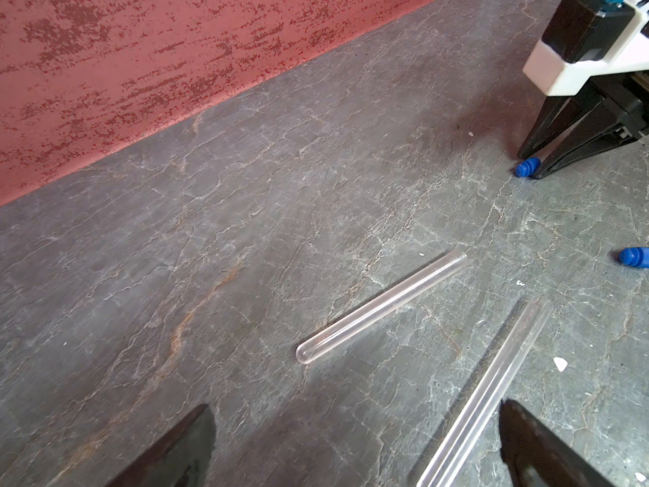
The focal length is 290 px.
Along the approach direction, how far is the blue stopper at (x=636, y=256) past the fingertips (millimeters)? 141
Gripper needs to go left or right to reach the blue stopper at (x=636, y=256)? right
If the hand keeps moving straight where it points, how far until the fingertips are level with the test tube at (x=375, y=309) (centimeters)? 12.2
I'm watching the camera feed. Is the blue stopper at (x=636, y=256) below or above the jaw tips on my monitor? above
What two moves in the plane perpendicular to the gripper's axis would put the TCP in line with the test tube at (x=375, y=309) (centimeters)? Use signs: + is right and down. [1.4, 5.1]
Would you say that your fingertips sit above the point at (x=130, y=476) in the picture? yes
